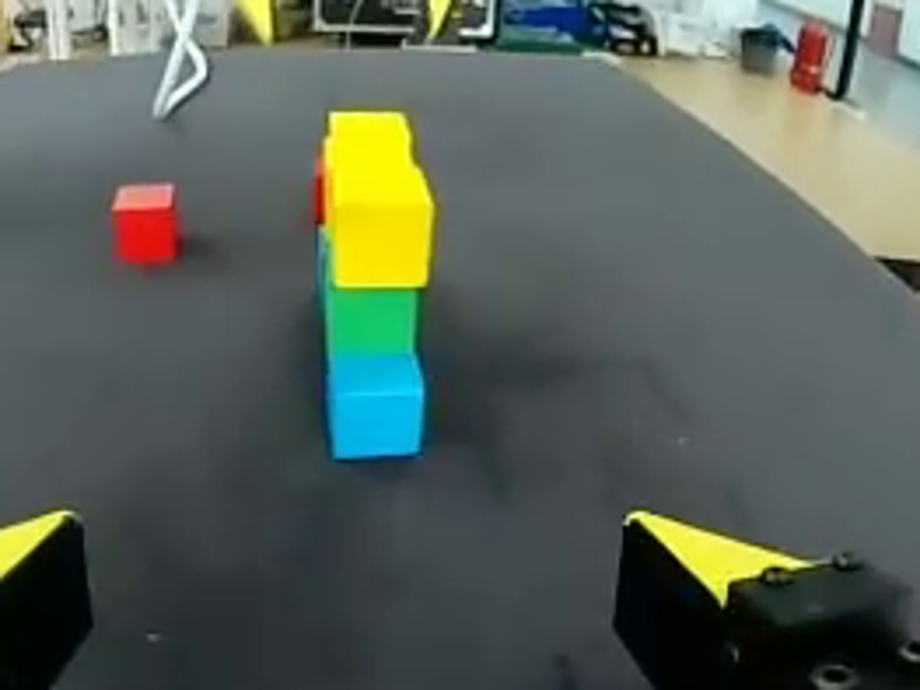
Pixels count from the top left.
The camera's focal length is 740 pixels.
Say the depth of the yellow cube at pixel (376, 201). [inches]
Roughly 8.7 in from the viewpoint.
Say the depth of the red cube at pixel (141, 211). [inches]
Roughly 13.9 in from the viewpoint.
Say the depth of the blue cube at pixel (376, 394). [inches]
Roughly 9.4 in from the viewpoint.
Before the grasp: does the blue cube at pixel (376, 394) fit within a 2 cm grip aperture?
Nope
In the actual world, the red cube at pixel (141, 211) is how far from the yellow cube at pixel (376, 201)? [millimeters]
About 176 mm, straight-line.
